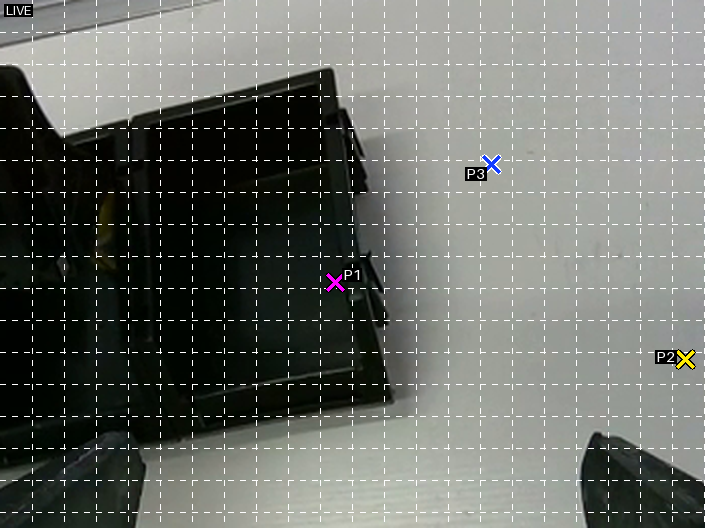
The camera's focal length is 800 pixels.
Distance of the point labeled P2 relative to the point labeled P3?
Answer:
~0.161 metres
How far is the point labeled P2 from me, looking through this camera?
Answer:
I'd say 0.417 metres.
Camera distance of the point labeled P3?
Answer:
It's 0.490 metres away.
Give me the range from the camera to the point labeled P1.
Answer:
Looks like 0.478 metres.
